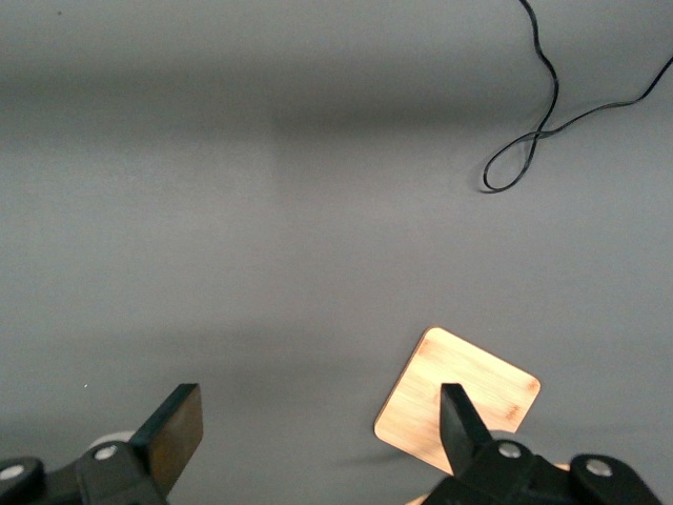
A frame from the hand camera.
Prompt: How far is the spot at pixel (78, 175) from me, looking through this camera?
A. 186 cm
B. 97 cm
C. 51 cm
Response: C. 51 cm

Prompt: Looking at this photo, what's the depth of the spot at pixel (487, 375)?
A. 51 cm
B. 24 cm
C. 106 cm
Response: A. 51 cm

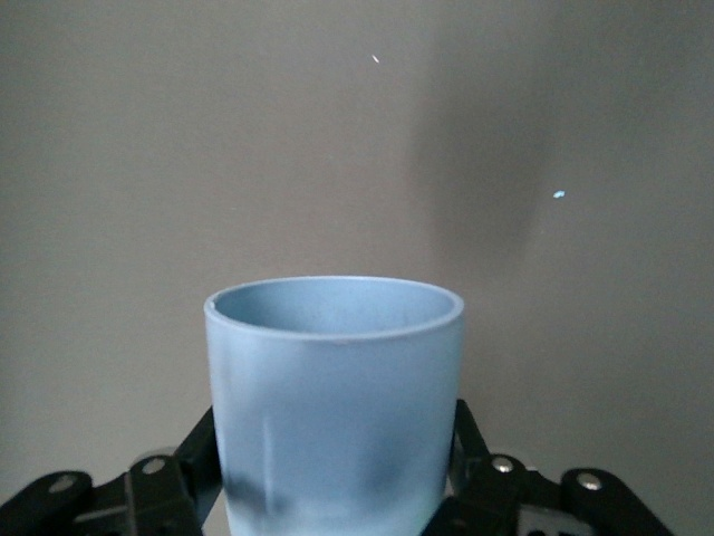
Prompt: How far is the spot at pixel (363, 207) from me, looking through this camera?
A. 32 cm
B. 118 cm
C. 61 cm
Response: A. 32 cm

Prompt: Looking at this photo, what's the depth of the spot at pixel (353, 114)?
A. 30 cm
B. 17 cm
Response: A. 30 cm

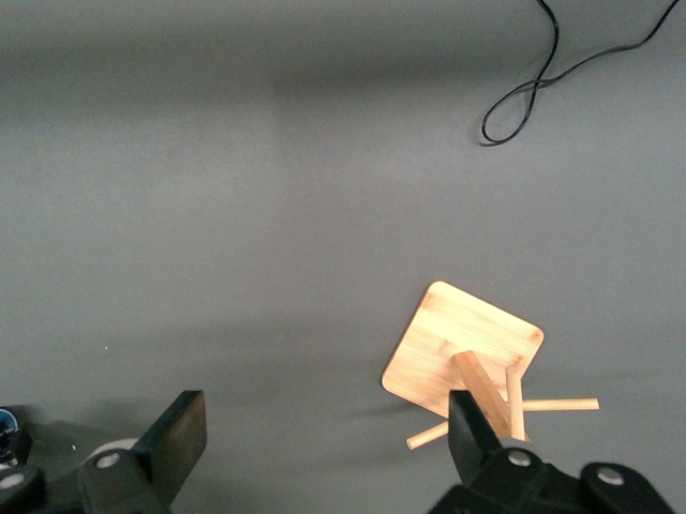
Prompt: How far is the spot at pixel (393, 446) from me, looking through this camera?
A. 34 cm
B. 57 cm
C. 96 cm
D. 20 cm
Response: B. 57 cm

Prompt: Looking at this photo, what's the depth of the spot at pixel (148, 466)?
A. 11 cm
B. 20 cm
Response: A. 11 cm

